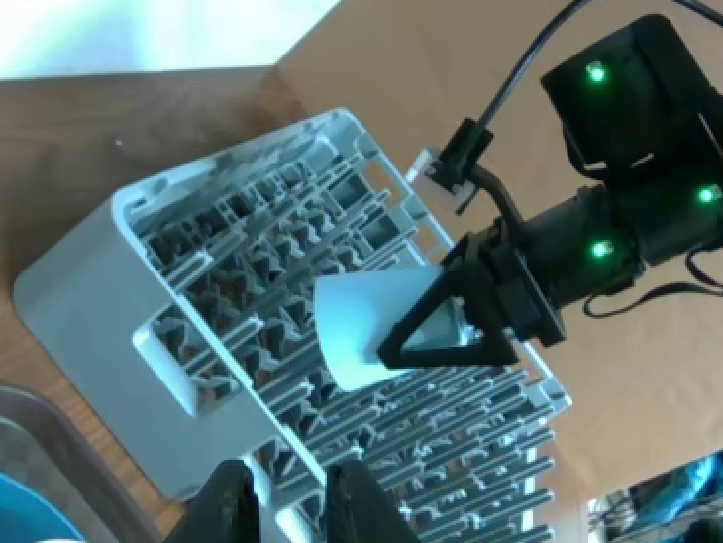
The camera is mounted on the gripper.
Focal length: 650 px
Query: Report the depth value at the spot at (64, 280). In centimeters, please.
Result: 36.5 cm
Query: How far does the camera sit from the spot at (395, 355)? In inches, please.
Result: 15.6 in
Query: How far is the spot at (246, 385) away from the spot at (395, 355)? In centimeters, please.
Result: 9.3 cm
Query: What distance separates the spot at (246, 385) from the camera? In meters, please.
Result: 0.357 m
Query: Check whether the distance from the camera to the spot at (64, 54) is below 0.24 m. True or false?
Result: false
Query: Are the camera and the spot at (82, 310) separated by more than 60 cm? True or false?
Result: false
